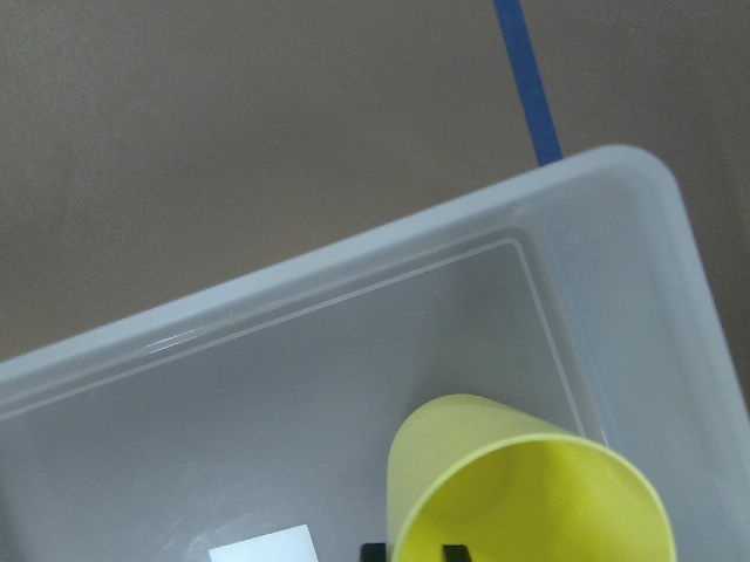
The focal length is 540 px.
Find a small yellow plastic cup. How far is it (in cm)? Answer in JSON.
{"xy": [527, 491], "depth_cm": 21.0}
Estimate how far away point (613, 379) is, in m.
0.207
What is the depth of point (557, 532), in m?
0.192
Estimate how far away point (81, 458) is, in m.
0.237
